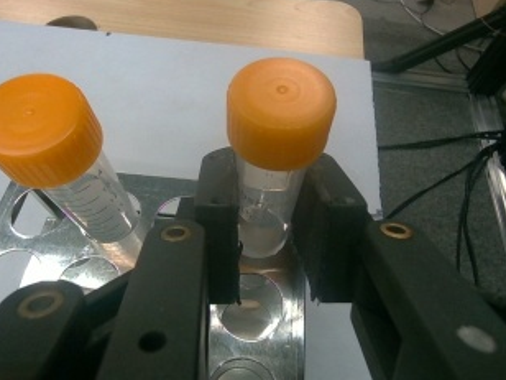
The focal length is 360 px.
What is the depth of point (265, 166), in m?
0.067
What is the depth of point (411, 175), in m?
1.050
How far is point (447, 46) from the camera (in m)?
1.126
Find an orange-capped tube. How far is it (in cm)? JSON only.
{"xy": [281, 97], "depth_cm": 6.2}
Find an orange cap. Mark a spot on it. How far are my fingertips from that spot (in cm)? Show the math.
Where the fingertips would meet: pixel (267, 203), depth ≈ 11.2 cm
Orange cap: pixel (38, 129), depth ≈ 6.6 cm
Ahead = object depth − fingertip depth = 6.6 − 11.2 = -4.6 cm
Right of the fingertips ≈ -4.6 cm
Down from the fingertips ≈ -1.6 cm
Total distance = √(ahead² + right² + down²) = √((-4.6)² + (-4.6)² + (-1.6)²) = 6.7 cm
